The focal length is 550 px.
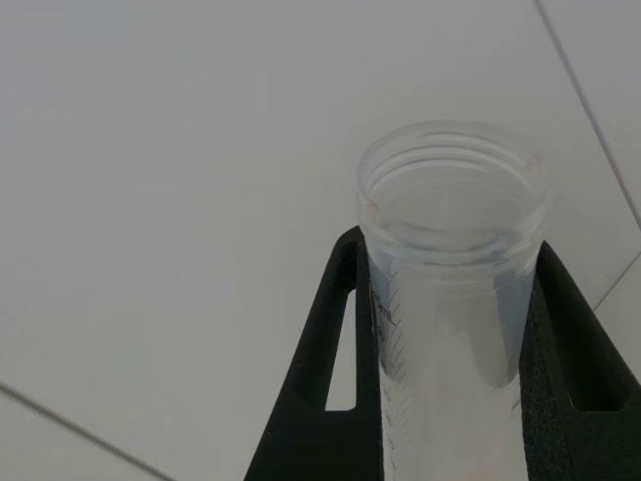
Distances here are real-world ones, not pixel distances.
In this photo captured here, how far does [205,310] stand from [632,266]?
38.1cm

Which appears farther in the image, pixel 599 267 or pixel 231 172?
pixel 599 267

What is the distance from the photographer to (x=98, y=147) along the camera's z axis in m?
0.30

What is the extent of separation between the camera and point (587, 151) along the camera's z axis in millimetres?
418

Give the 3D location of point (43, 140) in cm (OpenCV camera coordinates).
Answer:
(-13.3, -4.8, 28.7)

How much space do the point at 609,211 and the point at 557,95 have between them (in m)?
0.12

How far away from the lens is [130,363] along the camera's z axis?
328 millimetres

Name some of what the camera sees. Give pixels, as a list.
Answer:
- emptied clear plastic test tube (450, 298)

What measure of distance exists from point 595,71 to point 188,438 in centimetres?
38.9

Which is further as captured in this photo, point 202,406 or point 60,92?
point 202,406

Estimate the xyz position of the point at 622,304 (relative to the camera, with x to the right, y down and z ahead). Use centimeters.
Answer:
(27.1, 5.7, 46.0)

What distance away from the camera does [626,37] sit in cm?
40.2

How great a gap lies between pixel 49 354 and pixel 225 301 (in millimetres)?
95

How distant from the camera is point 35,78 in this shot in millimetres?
279

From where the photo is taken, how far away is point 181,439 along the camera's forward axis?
0.35 metres

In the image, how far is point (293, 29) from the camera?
0.31 metres

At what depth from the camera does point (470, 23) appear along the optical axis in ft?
1.14

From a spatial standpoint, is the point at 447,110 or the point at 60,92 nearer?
the point at 60,92
